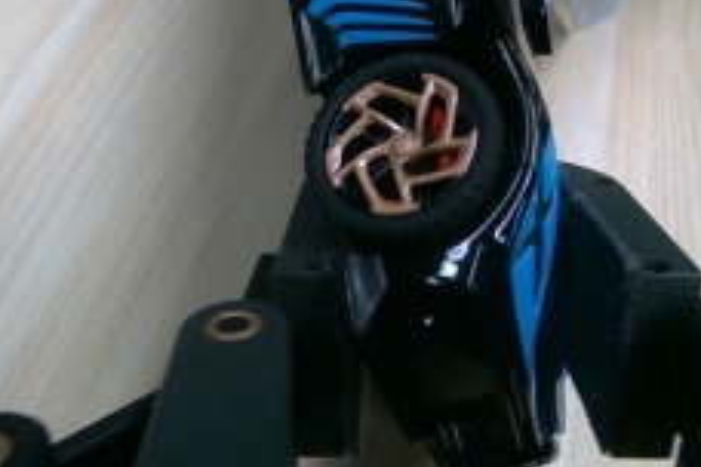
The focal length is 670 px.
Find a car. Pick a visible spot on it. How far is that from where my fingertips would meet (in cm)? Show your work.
Where the fingertips would meet: at (453, 216), depth ≈ 11.4 cm
Car: at (416, 4), depth ≈ 9.5 cm
Ahead = object depth - fingertip depth = 9.5 - 11.4 = -1.9 cm
Right of the fingertips ≈ -0.7 cm
Down from the fingertips ≈ -3.1 cm
Straight-line distance = sqrt(ahead^2 + right^2 + down^2) = sqrt((-1.9)^2 + (-0.7)^2 + (-3.1)^2) = 3.7 cm
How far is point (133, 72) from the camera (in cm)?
14.0
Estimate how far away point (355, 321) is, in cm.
7.6
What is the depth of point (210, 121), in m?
0.138
